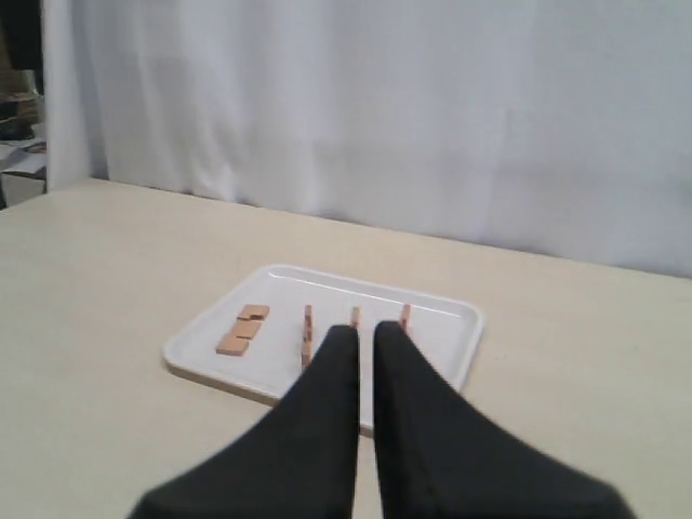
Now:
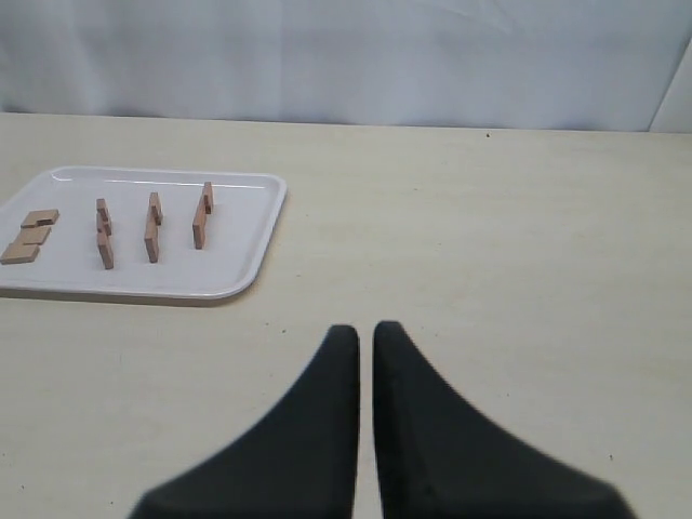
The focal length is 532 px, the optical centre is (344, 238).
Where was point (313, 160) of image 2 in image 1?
[513, 292]
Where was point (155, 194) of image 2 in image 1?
[357, 308]
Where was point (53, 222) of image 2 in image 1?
[263, 318]
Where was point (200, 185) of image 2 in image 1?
[399, 303]
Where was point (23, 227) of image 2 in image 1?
[238, 319]
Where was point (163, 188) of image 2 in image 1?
[364, 301]
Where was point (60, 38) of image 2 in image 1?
[294, 149]
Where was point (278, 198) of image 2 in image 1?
[475, 332]
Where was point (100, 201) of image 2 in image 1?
[307, 308]
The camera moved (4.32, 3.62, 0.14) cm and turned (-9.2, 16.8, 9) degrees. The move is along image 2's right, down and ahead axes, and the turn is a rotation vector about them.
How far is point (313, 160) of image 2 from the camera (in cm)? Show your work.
Same point in image 1: (513, 292)
Lens distortion: small
Without the rotation = (513, 292) rotated by (9.2, -16.8, -9) degrees = (351, 192)
Parallax in x = 351 − 313 = 38 px
Pixels from centre = 351 − 344 = 7 px
Depth = (focal length × move right − pixels from centre × move ahead) / parallax = (532 × 4.32 − 7 × 0.14) / 38 = (2298.24 − 0.98) / 38 = 2297.26 / 38 = 60.5 cm
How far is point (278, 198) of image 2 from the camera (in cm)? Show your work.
Same point in image 1: (475, 332)
Lens distortion: small
Without the rotation = (475, 332) rotated by (9.2, -16.8, -9) degrees = (322, 235)
Parallax in x = 322 − 278 = 44 px
Pixels from centre = 322 − 344 = -22 px
Depth = (focal length × move right − pixels from centre × move ahead) / parallax = (532 × 4.32 − (-22) × 0.14) / 44 = (2298.24 − (-3.08)) / 44 = 2301.32 / 44 = 52.3 cm
